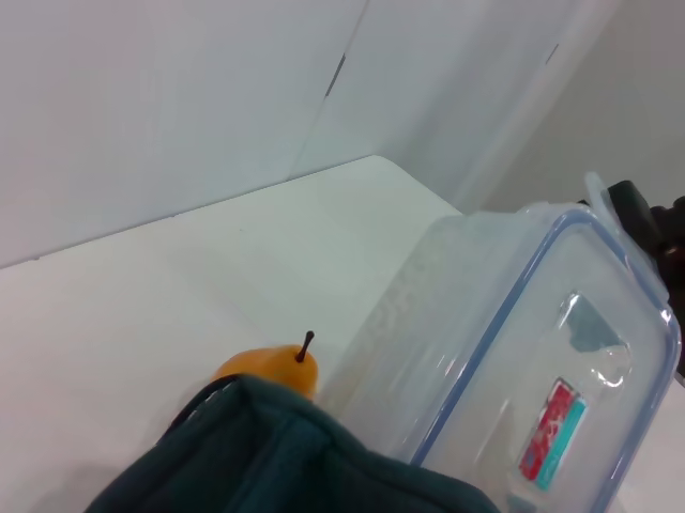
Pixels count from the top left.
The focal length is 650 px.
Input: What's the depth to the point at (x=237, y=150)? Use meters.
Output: The point at (x=237, y=150) has a depth from the camera of 0.577 meters.
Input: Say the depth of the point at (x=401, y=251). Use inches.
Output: The range from the camera to the point at (x=401, y=251) is 27.2 inches.
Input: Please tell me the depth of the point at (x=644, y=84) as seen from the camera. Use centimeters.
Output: The point at (x=644, y=84) lies at roughly 151.5 centimeters from the camera.
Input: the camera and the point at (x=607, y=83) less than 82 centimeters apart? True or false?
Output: False.
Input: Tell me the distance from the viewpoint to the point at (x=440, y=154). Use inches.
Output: The point at (x=440, y=154) is at a depth of 42.9 inches.
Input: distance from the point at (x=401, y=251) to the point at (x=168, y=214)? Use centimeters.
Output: A string stretched from the point at (x=401, y=251) to the point at (x=168, y=214) would measure 25.2 centimeters.
